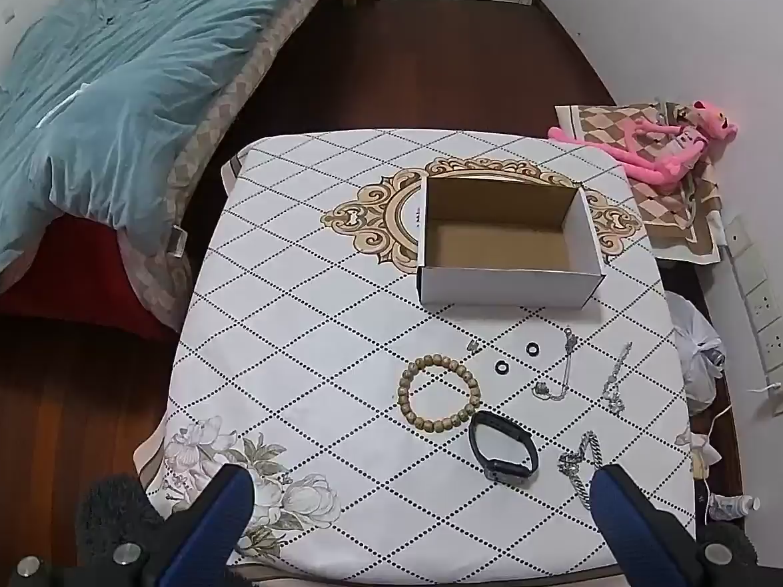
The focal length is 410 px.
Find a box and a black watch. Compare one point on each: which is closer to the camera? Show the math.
Box: pixel (495, 242), depth ≈ 46.1 cm
Black watch: pixel (499, 470), depth ≈ 33.5 cm
Compare the depths: 33.5 < 46.1
Closer: black watch
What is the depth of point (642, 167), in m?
0.820
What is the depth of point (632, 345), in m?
0.412
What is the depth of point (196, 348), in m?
0.406
